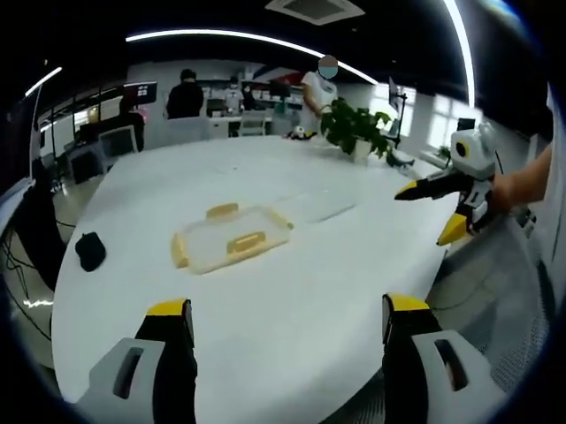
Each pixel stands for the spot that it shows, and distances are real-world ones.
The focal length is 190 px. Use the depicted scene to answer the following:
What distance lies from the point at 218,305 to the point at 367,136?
85.3 cm

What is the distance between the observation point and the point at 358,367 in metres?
0.14

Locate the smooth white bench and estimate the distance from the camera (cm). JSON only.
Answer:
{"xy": [292, 300], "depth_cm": 21.0}

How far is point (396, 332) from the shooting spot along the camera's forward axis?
6.3cm

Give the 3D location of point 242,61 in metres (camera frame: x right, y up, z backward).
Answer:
(-1.171, 3.938, -3.606)

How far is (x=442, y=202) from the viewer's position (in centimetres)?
56.5

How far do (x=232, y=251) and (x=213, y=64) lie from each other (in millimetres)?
5097

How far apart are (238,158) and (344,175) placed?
401 millimetres

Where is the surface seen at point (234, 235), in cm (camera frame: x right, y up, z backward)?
(-8.8, -3.8, -30.1)

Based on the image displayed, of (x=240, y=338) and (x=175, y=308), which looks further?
(x=240, y=338)

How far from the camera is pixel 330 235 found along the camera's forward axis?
330mm

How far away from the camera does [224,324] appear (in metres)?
0.17

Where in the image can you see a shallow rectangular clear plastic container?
(232, 238)

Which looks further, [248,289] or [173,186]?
[173,186]

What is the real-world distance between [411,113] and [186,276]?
5548mm

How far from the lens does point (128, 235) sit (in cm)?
25.4

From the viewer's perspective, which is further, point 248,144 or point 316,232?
point 248,144

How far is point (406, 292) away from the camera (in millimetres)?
221

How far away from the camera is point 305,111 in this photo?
148.3 centimetres
